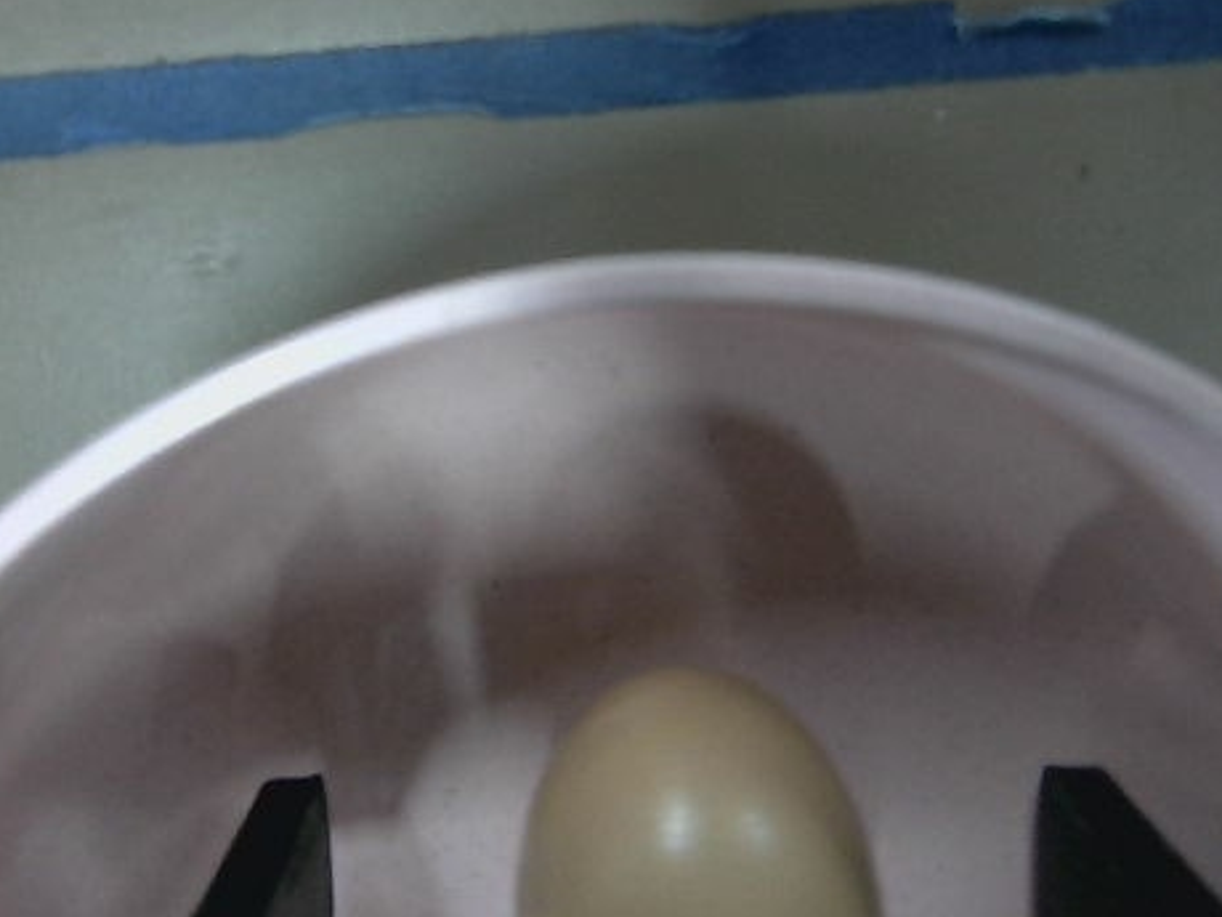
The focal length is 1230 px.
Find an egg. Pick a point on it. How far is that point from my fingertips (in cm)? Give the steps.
Where the fingertips would meet: pixel (673, 813), depth ~ 16.0 cm
Egg: pixel (702, 817), depth ~ 15.2 cm
Forward = object depth - fingertip depth = 15.2 - 16.0 = -0.8 cm
Right of the fingertips ~ 0.3 cm
Down from the fingertips ~ -0.2 cm
Distance = sqrt(forward**2 + right**2 + down**2) = sqrt((-0.8)**2 + 0.3**2 + (-0.2)**2) = 0.9 cm
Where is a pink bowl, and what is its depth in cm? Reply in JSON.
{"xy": [519, 299], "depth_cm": 14.8}
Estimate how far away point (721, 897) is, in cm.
15.2
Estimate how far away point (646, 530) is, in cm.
15.3
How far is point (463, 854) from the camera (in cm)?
15.9
